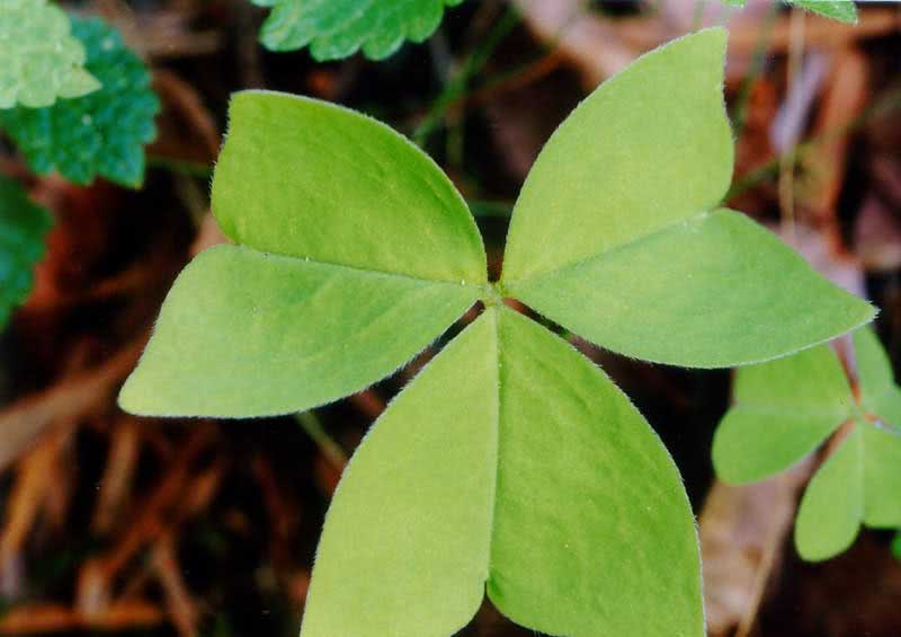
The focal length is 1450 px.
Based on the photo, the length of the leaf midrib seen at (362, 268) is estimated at 22 mm.
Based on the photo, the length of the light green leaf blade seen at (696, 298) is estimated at 30 mm.
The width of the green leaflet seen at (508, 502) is 29 mm.
